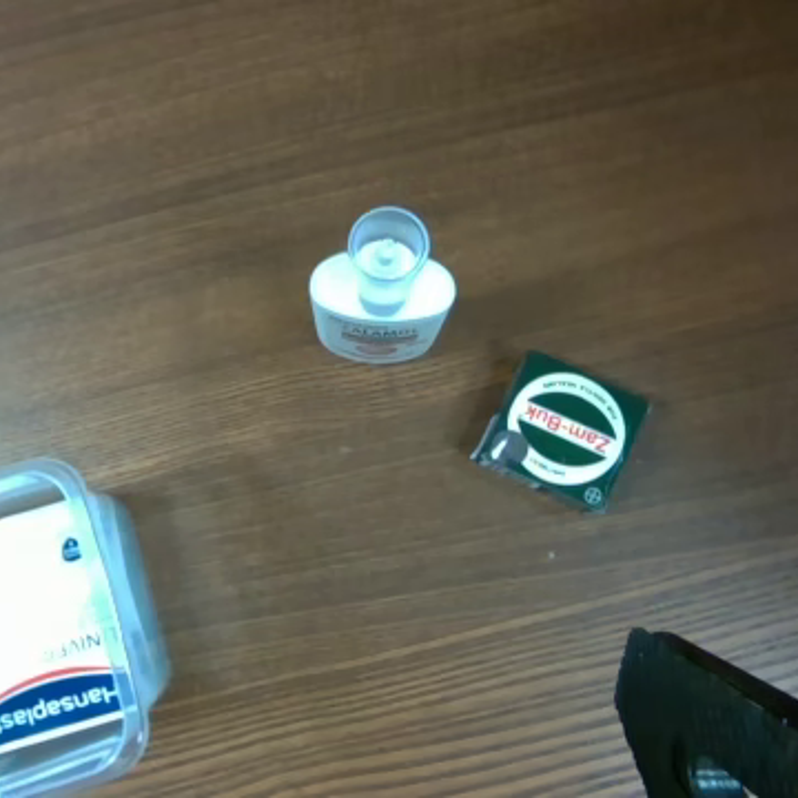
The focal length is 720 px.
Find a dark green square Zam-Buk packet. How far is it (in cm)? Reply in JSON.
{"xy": [561, 431], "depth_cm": 35.7}
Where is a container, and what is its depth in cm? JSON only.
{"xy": [1, 561], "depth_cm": 35.3}
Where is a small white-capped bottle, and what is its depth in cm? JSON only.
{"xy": [380, 287], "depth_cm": 28.5}
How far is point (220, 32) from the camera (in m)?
0.446
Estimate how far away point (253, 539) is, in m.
0.388
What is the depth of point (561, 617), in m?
0.368
